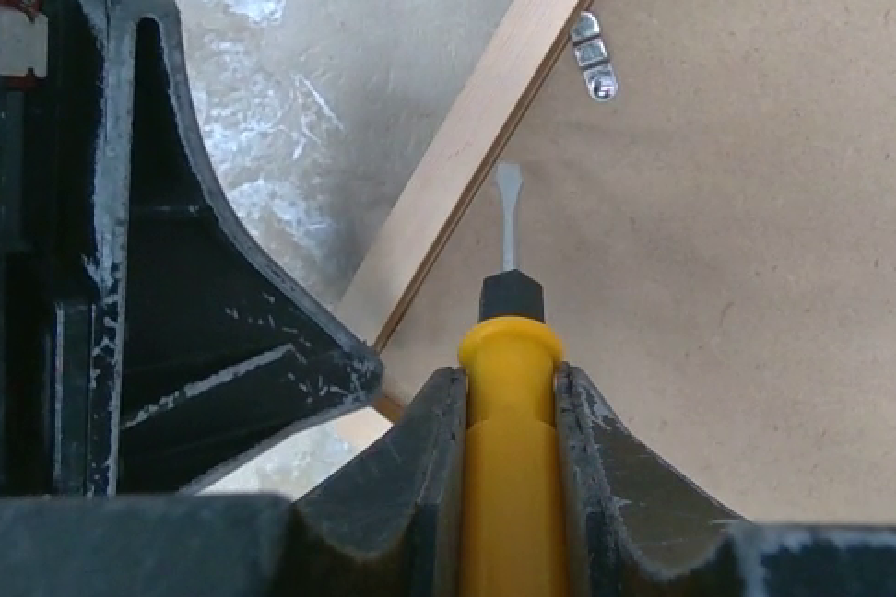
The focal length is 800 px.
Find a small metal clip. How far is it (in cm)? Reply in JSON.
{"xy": [589, 58], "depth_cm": 20.5}
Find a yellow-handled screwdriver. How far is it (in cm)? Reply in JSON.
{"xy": [507, 494], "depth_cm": 10.5}
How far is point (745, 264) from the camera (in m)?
0.20
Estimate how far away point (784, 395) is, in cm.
20.3
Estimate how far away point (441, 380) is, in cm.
13.1
